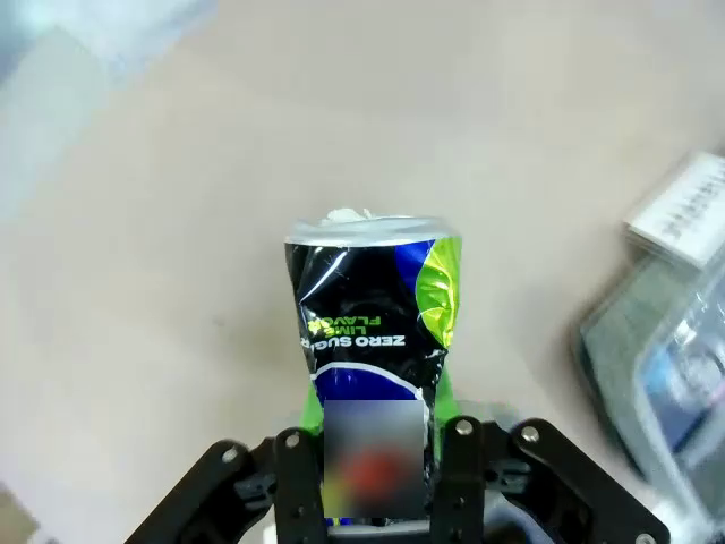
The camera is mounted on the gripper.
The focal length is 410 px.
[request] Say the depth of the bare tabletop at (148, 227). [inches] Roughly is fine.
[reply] Around 10 inches.
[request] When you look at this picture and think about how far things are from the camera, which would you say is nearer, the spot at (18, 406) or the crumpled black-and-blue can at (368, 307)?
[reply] It looks like the crumpled black-and-blue can at (368, 307) is nearer.
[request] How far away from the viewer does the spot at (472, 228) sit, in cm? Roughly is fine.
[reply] Looks like 26 centimetres.
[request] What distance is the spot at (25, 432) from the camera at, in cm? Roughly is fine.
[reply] That's 25 centimetres.
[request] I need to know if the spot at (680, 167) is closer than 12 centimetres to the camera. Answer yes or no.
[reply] No.
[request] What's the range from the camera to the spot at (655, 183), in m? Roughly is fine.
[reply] 0.26 metres, roughly.
